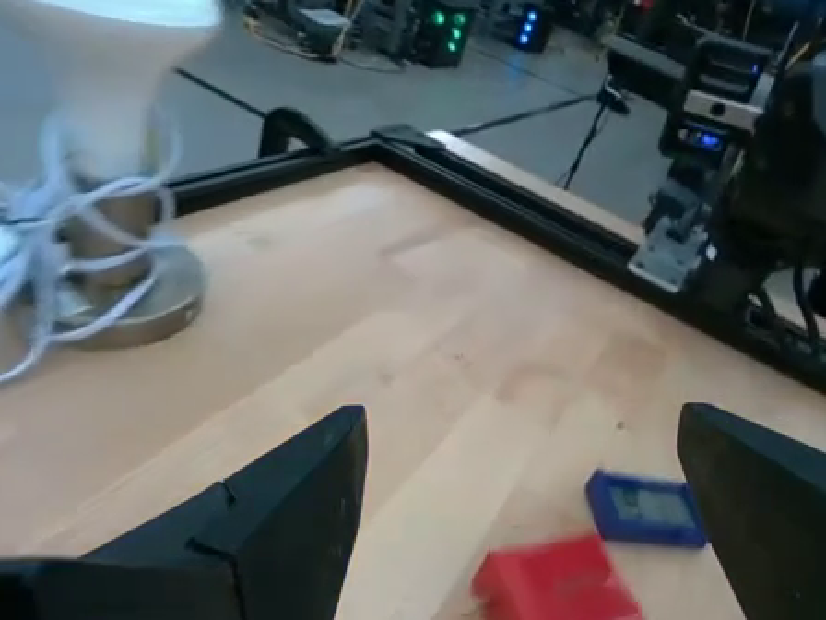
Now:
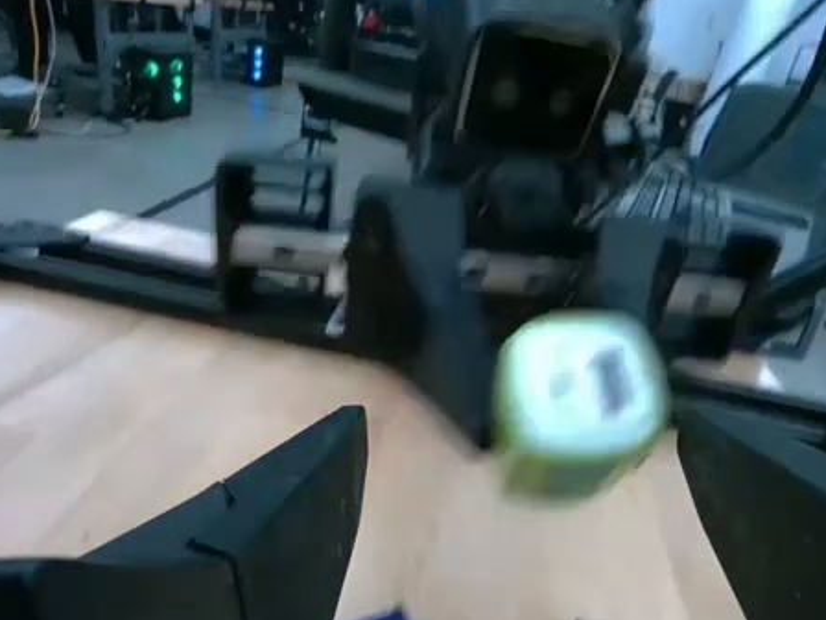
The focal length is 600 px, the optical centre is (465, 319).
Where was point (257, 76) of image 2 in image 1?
[523, 39]
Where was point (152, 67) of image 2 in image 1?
[438, 16]
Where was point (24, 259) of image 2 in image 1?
[407, 153]
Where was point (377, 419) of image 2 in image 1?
[656, 349]
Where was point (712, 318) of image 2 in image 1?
out of view
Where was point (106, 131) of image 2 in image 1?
[386, 68]
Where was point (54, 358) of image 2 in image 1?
[424, 230]
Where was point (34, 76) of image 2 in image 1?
[345, 10]
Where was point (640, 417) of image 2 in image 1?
moved
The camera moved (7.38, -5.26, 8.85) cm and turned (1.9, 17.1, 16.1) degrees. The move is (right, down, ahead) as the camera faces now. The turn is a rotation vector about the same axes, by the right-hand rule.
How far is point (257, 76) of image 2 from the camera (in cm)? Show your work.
In image 1: (523, 39)
Lens distortion: small
Corrected for the turn = (523, 39) rotated by (-1.9, -17.1, -16.1) degrees = (265, 74)
Parallax in x = 265 − 257 = 8 px, too small to triangulate
Depth ≈ 498.6 cm
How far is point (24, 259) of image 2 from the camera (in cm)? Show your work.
In image 1: (407, 153)
Lens distortion: small
Corrected for the turn = (407, 153) rotated by (-1.9, -17.1, -16.1) degrees = (172, 211)
Parallax in x = 172 − 24 = 148 px
Pixels from centre = 172 − 465 = -293 px
Depth = (focal length × move right − pixels from centre × move ahead) ÷ parallax = (600 × 7.38 − (-293) × 8.85) ÷ 148 = (4428 − (-2593.05)) ÷ 148 = 7021.05 ÷ 148 = 47.4 cm
